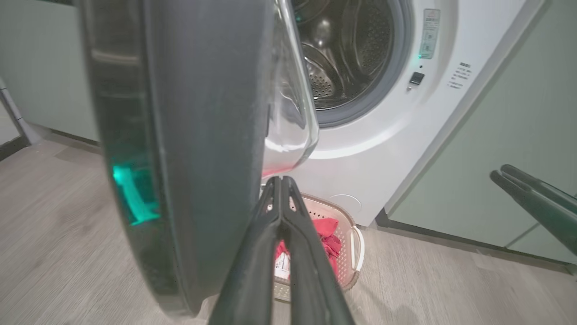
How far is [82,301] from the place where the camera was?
45.7 cm

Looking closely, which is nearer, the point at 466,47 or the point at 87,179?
the point at 466,47

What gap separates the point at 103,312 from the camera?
0.450 metres

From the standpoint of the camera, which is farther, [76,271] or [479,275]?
[479,275]

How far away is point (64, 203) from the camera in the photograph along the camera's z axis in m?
0.623

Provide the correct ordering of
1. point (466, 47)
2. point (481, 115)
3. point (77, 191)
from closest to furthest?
point (466, 47)
point (481, 115)
point (77, 191)

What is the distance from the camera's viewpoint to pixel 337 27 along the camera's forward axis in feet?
2.392

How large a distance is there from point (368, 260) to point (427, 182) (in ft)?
0.940

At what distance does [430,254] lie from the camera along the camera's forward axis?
2.361 feet

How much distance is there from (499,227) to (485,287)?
0.652ft

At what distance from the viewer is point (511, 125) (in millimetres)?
454

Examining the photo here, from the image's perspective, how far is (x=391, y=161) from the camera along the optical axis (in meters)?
0.551

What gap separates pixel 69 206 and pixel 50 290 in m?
0.242

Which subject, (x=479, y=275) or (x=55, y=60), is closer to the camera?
(x=55, y=60)

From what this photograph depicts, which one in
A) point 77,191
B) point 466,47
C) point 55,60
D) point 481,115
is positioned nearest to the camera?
point 466,47

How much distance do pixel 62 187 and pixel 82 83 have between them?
0.338m

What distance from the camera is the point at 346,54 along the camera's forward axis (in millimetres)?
768

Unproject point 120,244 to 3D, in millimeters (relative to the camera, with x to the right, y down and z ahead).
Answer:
(-433, 234, 566)

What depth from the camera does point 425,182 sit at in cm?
57.7

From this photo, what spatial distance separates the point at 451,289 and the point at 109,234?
0.978 metres

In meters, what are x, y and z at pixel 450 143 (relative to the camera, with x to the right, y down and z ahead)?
(0.373, -0.026, 0.501)

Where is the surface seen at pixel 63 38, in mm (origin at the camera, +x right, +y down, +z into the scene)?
(-535, -280, 504)

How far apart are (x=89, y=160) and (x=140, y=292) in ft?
1.787
